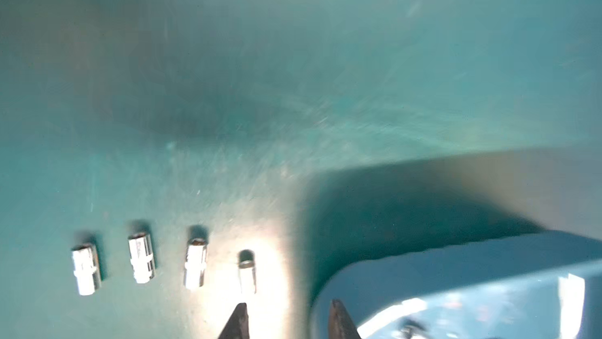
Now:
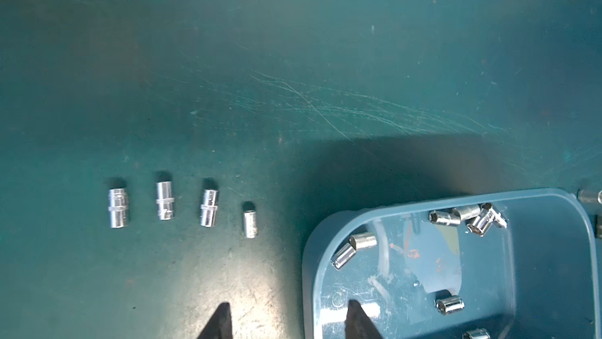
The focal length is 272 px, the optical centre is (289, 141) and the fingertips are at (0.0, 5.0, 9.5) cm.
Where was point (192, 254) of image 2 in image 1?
[179, 322]
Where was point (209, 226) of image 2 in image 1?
[196, 288]
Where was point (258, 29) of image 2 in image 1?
[251, 27]
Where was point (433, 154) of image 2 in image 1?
[486, 179]
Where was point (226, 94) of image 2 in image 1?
[212, 117]
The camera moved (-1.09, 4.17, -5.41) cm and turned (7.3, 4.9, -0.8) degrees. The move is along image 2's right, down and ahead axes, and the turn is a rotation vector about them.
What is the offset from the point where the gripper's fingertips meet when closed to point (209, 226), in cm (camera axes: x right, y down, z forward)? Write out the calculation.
Match in image 1: (196, 288)
Lens distortion: small
Corrected for the turn = (196, 288) rotated by (-7.3, -4.9, 0.8) degrees = (157, 341)
Shift in y = 341 - 226 = 115 px
Pixels from centre = 341 - 141 = 200 px
Depth = (focal length * move down - pixels from centre * move ahead) / shift = (272 * 4.17 - 200 * (-5.41)) / 115 = (1134.24 - (-1082)) / 115 = 2216.24 / 115 = 19.3 cm
Right of the camera ~ -5.7 cm
Down from the camera ~ 5.6 cm
Offset = (right, down, depth) - fingertips = (-5.7, 5.6, 19.3) - (0.0, 5.0, 9.5) = (-5.7, 0.6, 9.8) cm
Is that point where the fingertips would close? no
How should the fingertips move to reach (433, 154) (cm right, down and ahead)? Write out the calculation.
Match in image 1: (486, 179)
Lens distortion: small
Corrected for the turn = (486, 179) rotated by (-7.3, -4.9, 0.8) degrees = (456, 215)
Shift in y = 215 - 154 = 61 px
Pixels from centre = 215 - 141 = 74 px
Depth = (focal length * move down - pixels from centre * move ahead) / shift = (272 * 4.17 - 74 * (-5.41)) / 61 = (1134.24 - (-400.34)) / 61 = 1534.58 / 61 = 25.2 cm
Right of the camera = (x - centre x) * depth / focal length = (433 - 289) * 25.2 / 272 = 13.3 cm
Down from the camera = (y - centre y) * depth / focal length = (154 - 141) * 25.2 / 272 = 1.2 cm
Offset = (right, down, depth) - fingertips = (13.3, 1.2, 25.2) - (0.0, 5.0, 9.5) = (13.3, -3.8, 15.7) cm
Is that point where the fingertips would close? no
